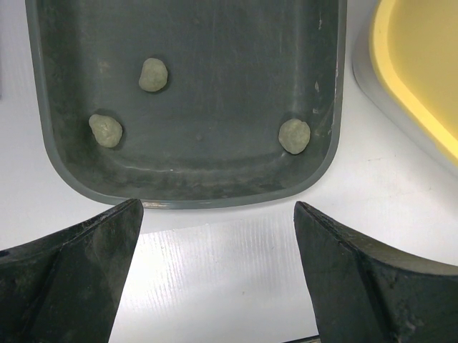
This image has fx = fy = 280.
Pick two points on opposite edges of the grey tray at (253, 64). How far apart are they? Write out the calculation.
True span ≈ 25.9 cm
Edges: (39, 104), (340, 104)
Span in the image = 340 - 39 = 301 px
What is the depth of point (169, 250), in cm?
31.6
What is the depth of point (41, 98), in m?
0.223
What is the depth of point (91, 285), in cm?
7.6
